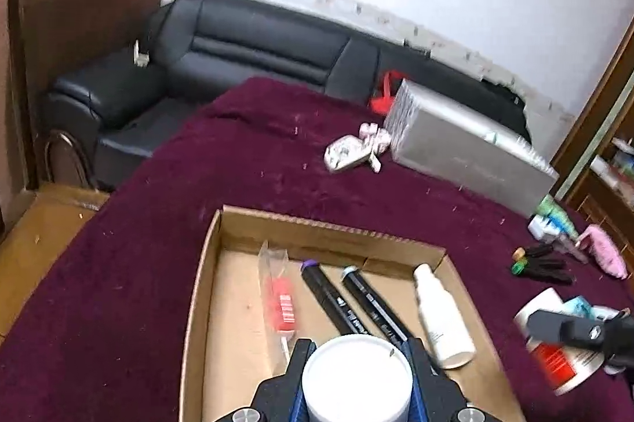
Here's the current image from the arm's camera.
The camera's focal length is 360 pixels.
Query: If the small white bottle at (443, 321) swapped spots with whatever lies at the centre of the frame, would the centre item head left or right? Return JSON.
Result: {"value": "right"}
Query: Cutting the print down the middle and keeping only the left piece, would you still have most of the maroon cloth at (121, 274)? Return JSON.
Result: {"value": "yes"}
